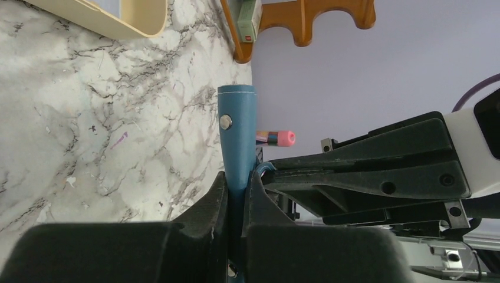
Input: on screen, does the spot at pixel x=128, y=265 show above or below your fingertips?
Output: below
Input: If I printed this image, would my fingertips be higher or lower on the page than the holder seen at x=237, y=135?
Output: lower
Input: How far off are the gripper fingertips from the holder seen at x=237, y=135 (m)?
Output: 0.043 metres
